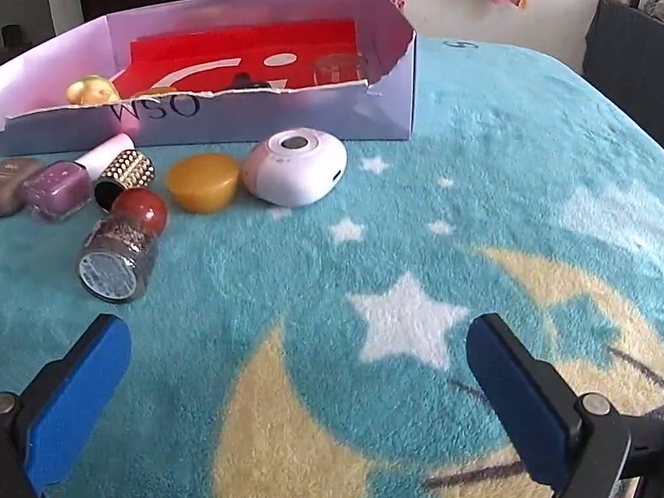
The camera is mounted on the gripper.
Prompt: Compared with the spot now at the image centre, does the red-capped glitter bottle near (123, 248) slip out of the picture later or earlier when the camera turns right?
Response: earlier

Prompt: With a dark bar growing down from the image's top, would the red-capped glitter bottle near (123, 248) stay uncovered longer than the studded gold cylinder near (126, 171)?
Response: yes

Prompt: The red-capped glitter bottle near (123, 248) would end up on which side, left or right, if the picture were turned through 180°?
Response: right

Prompt: If the brown eyeshadow case near (3, 186) were slid straight up to the top edge of the photo, would it still be in the left half?
Response: yes

Prompt: Using clock directions with 12 straight ahead, is the brown eyeshadow case near (3, 186) nearer 3 o'clock or 9 o'clock for someone behind the camera facing the same way?
Response: 9 o'clock

Prompt: With y measured upward from the image's bottom edge, is the y of the studded gold cylinder near (126, 171) less than the y of the red-capped glitter bottle near (123, 248)?
Response: no

